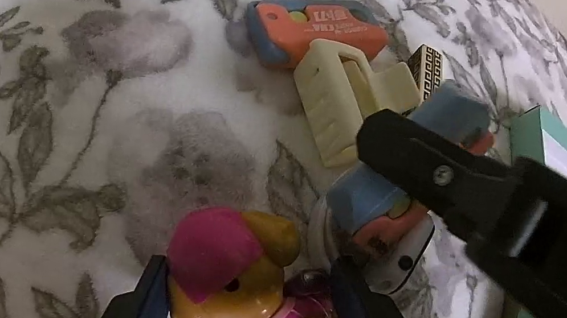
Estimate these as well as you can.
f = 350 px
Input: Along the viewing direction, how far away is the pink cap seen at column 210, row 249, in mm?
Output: 103 mm.
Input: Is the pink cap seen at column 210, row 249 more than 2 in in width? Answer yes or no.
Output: No.
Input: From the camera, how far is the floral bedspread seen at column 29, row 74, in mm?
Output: 139 mm.
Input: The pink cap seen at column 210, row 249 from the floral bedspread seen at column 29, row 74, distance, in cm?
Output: 12.2 cm.
